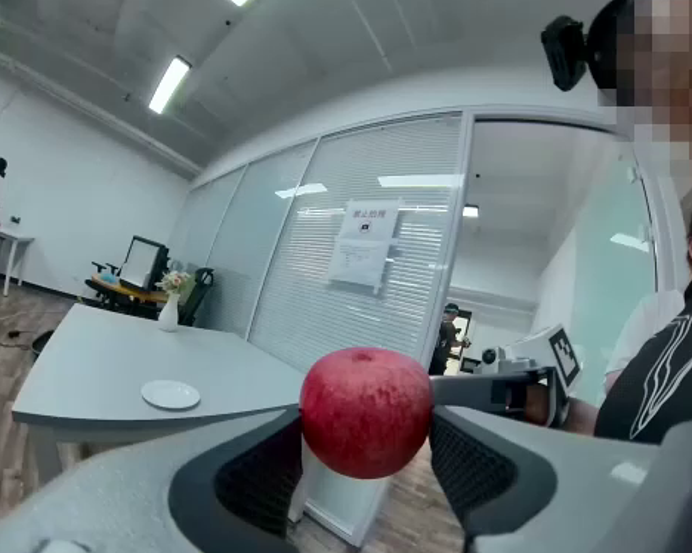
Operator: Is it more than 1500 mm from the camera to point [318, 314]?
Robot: No
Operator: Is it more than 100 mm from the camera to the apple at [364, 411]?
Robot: No
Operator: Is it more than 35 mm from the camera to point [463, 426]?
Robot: Yes
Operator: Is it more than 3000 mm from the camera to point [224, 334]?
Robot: No
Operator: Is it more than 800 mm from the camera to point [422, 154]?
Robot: Yes
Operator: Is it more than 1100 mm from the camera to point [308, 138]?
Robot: Yes
